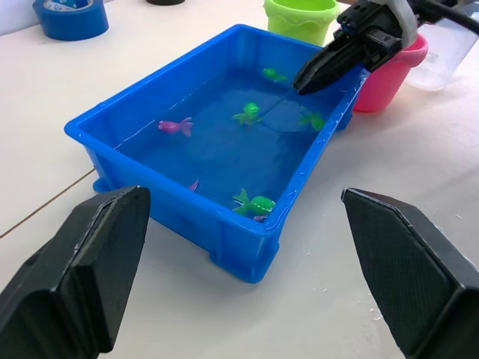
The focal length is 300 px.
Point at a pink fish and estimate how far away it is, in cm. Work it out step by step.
Location: (168, 126)
Edge pixels: (158, 127), (191, 127)
Size in the image = 191 - 158 = 33 px
Real size: about 3.6 cm
Depth = focal length * real size / size in the image = 300 * 3.6 / 33 = 32.7 cm
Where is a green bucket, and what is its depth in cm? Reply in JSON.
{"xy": [303, 20], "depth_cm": 41.4}
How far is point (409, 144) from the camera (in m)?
0.38
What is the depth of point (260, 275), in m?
0.23
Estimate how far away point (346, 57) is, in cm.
26.4
